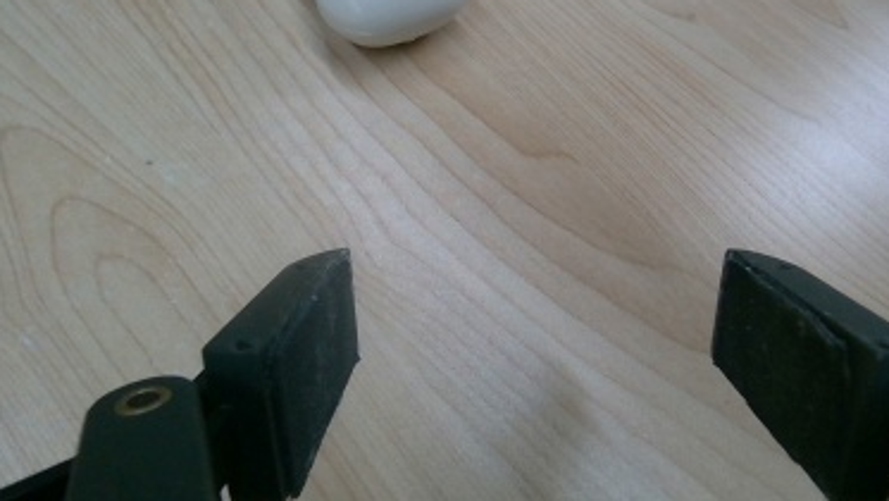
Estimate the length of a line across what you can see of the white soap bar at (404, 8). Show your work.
Actual span ≈ 4.5 cm
Opposite edges: (320, 8), (458, 8)
Apparent span = 458 − 320 = 138 px
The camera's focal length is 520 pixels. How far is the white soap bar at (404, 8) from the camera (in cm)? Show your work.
Distance = focal length × actual span ÷ apparent span = 520 × 4.5 ÷ 138 = 17.0 cm
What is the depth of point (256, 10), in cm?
18.0
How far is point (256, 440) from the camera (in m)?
0.07
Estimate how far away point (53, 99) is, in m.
0.15
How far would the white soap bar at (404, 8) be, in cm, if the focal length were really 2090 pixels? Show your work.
Distance = focal length × actual span ÷ apparent span = 2090 × 4.5 ÷ 138 = 68.2 cm
